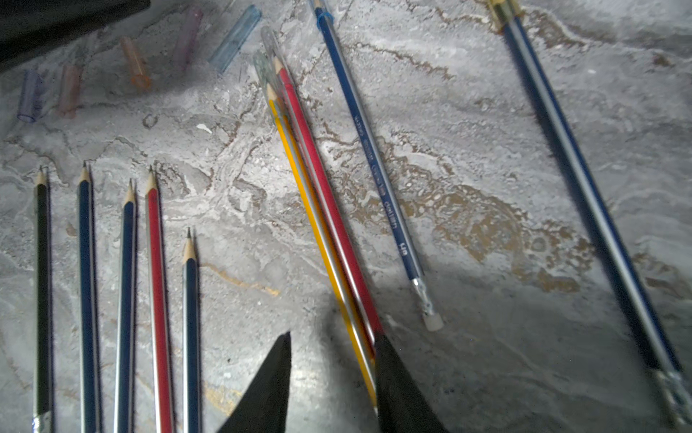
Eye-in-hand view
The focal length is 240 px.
Prompt: Which way should the end effector shift to line up with the blue pencil located at (404,245), left or right?
Response: right

Prompt: Measure the sideways offset of the yellow pencil located at (349,313) from the jaws. Report lengths in centimetres.
Response: 0.6 to the right

Prompt: How far forward along the gripper's axis does the yellow pencil located at (349,313) sit relative to the gripper's fingertips in centimetres? Leave out the unit.
Response: 1.5

Prompt: how far ahead of the gripper tips is the blue pencil located at (404,245) along its axis
Report lengths in centimetres. Leave out the unit.
Response: 2.7

